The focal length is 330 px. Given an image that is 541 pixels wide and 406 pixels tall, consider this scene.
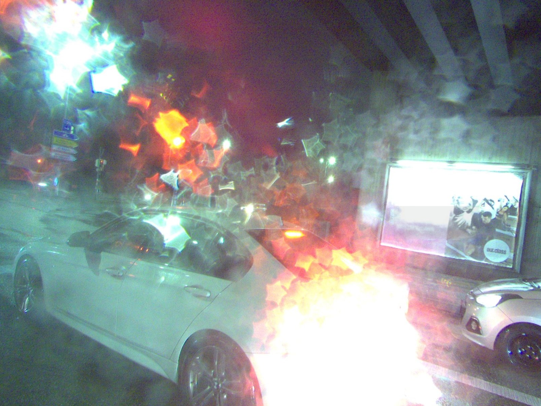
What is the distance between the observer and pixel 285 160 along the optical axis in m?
28.9

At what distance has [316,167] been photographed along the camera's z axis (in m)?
34.9

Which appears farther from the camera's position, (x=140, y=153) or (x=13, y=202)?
(x=140, y=153)

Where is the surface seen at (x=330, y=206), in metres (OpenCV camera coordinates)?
(2.90, 0.17, 15.83)

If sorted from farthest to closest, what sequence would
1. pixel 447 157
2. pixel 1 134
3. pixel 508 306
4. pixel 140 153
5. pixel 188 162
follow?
pixel 1 134 → pixel 140 153 → pixel 188 162 → pixel 447 157 → pixel 508 306

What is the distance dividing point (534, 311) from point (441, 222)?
6.35m

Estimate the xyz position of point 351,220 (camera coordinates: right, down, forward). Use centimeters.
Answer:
(338, 71, 1373)

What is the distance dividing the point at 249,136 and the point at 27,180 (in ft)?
106

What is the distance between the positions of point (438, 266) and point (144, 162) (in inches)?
1587

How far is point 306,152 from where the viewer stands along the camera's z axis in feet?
120

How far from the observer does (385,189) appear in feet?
34.9

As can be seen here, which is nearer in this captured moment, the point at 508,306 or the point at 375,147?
the point at 508,306

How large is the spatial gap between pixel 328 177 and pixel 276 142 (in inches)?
342

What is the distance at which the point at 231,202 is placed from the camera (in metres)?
69.9

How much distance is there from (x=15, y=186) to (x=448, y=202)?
41999 mm

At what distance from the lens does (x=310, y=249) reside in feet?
9.95

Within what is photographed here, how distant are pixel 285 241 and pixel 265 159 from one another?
28.0 metres

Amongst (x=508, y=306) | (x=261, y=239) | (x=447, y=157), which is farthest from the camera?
(x=447, y=157)

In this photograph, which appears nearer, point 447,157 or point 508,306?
point 508,306

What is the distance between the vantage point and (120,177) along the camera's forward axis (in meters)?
50.1

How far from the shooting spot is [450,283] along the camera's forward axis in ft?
28.5

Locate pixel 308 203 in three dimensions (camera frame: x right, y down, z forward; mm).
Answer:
(1982, 15, 17113)

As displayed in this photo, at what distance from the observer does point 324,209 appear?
15.6 m
